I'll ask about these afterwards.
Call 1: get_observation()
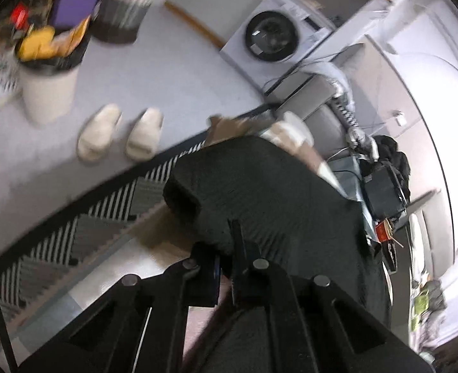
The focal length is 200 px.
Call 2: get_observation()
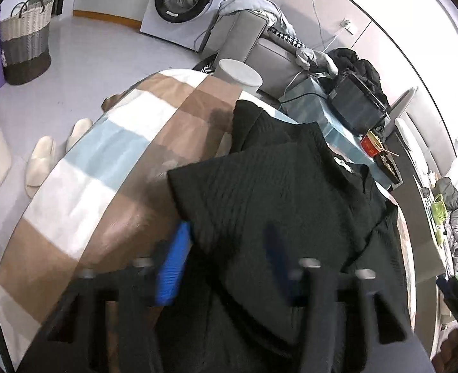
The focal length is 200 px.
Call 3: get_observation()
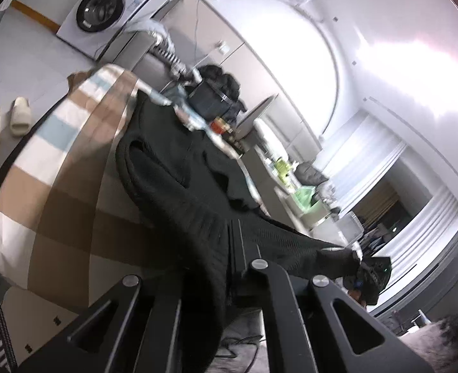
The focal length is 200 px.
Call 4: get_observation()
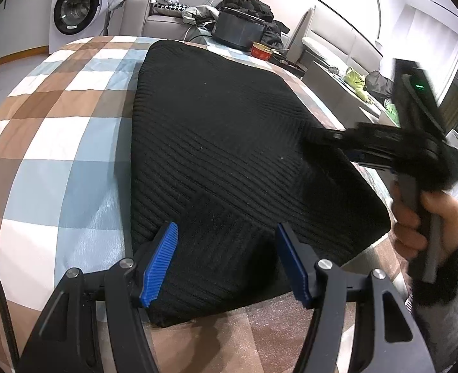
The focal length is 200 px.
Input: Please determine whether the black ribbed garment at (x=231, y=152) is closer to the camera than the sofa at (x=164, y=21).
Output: Yep.
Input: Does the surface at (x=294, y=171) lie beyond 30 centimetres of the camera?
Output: Nope.
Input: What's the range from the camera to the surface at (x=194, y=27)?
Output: 141.0 centimetres.
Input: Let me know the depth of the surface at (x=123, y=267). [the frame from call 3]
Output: 20.4 centimetres.
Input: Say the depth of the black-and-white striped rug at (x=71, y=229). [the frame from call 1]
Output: 53.3 centimetres.
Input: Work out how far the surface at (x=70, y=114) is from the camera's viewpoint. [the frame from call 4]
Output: 17.2 centimetres.
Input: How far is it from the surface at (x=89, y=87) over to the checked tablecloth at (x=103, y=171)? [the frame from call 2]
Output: 114.1 centimetres.
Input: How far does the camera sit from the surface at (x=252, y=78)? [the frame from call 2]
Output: 112.7 centimetres.
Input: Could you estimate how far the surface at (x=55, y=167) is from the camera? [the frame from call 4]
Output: 13.2 centimetres.
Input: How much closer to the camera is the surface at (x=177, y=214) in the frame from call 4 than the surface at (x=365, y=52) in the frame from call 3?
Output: 202.1 centimetres.
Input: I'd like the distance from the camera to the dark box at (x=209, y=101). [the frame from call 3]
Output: 147.7 centimetres.
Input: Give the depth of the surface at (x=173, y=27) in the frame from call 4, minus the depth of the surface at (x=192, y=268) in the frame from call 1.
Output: 130.7 centimetres.
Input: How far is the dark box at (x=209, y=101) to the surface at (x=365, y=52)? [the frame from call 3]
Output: 301.5 centimetres.
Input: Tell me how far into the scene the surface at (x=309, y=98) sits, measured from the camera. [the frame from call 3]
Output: 321.1 centimetres.
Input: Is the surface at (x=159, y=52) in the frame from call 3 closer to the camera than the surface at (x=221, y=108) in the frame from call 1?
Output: Nope.
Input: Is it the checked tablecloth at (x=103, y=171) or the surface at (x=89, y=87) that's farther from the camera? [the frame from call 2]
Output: The surface at (x=89, y=87).
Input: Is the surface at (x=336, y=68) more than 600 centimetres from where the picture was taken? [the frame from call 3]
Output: Nope.
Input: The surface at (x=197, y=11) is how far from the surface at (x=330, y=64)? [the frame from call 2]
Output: 115.5 centimetres.
